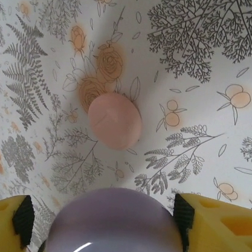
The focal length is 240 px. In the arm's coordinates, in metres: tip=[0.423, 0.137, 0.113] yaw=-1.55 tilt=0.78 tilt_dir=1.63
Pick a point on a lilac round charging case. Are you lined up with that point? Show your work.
Lilac round charging case: pixel (114, 233)
Spot straight below the gripper: (103, 205)
Gap right in the picture ≈ 0.015 m
Gap up in the picture ≈ 0.007 m (as if seen from straight overhead; perspective puts the point's pixel below the landing spot)
Picture right, in the arm's axes = (cos(yaw), sin(yaw)) = (cos(-1.55), sin(-1.55)) = (0.021, -1.000)
Picture up, in the arm's axes = (-sin(yaw), cos(yaw)) = (1.000, 0.021)
Move = gap right × picture right + gap up × picture up = 0.015 × (0.021, -1.000) + 0.007 × (1.000, 0.021) = (0.007, -0.015) m
Target = tip + move = (0.423, 0.137) + (0.007, -0.015) = (0.430, 0.122) m
Distance to move = √(0.007² + (-0.015)²) = 0.017 m
Lined up (within 0.02 m)? 0.017 < 0.02, so yes
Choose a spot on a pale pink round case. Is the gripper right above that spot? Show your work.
Pale pink round case: pixel (115, 121)
Spot straight below the gripper: (103, 205)
Gap right in the picture ≈ -0.058 m (as if seen from straight overhead; perspective puts the point's pixel right of the landing spot)
Gap up in the picture ≈ -0.013 m (as if seen from straight overhead; perspective puts the point's pixel above the landing spot)
Picture right, in the arm's axes = (cos(yaw), sin(yaw)) = (cos(-1.55), sin(-1.55)) = (0.021, -1.000)
Picture up, in the arm's axes = (-sin(yaw), cos(yaw)) = (1.000, 0.021)
Move = gap right × picture right + gap up × picture up = -0.058 × (0.021, -1.000) + (-0.013) × (1.000, 0.021) = (-0.014, 0.058) m
Target = tip + move = (0.423, 0.137) + (-0.014, 0.058) = (0.409, 0.195) m
Distance to move = √((-0.014)² + 0.058²) = 0.060 m
Lined up (within 0.02 m)? 0.060 ≥ 0.02, so no
